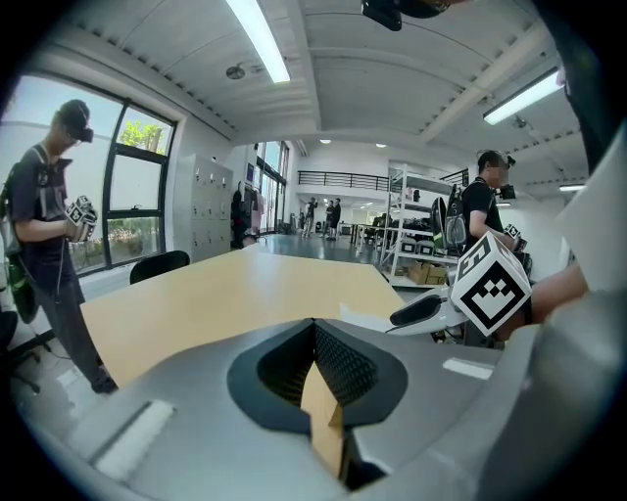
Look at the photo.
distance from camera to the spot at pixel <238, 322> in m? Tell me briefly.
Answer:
Its depth is about 0.31 meters.
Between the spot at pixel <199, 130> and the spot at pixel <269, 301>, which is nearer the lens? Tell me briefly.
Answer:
The spot at pixel <269, 301> is closest.
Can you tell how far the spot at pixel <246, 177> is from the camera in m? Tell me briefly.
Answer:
3.19 meters, roughly.
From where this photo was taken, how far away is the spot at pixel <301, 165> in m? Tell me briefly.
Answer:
4.28 meters, roughly.
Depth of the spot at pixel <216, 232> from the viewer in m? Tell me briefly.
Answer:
Close to 2.06 meters.
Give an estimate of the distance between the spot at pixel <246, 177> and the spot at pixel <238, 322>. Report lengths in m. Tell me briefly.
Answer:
It's about 3.74 meters.
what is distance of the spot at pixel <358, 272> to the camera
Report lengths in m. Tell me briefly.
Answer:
0.75 meters or so.
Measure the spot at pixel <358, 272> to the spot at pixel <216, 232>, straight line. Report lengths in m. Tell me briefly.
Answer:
My estimate is 2.22 meters.
